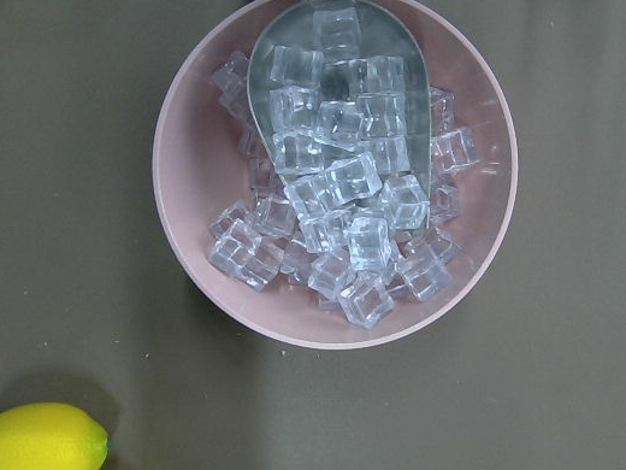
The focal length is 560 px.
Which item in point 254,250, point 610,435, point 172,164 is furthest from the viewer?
point 610,435

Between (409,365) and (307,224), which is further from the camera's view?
(409,365)

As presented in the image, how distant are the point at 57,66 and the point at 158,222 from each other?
130mm

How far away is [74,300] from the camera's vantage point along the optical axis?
411 mm

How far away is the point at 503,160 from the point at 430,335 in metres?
0.150

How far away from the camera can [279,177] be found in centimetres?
32.1

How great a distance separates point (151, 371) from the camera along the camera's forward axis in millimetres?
412

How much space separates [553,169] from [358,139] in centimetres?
16.9

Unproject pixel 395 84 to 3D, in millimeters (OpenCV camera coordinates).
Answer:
(45, -83, 303)

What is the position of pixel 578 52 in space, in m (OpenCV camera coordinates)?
(0.190, -0.131, 0.387)

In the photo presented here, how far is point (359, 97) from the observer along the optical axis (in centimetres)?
31.0

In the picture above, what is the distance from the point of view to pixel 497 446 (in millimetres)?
408

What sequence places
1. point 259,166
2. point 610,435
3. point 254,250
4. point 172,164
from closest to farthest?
point 172,164 → point 254,250 → point 259,166 → point 610,435

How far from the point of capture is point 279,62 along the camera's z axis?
30.3 centimetres

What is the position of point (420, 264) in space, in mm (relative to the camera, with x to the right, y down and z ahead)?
(63, 17, 322)

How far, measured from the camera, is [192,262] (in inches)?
12.42

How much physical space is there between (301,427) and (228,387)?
0.061 meters

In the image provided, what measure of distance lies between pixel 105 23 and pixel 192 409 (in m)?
0.282

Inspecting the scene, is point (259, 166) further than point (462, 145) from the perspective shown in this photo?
Yes

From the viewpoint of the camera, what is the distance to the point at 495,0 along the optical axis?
387mm

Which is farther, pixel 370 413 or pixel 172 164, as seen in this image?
pixel 370 413

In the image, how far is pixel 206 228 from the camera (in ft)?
1.146

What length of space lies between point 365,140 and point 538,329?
20.4cm
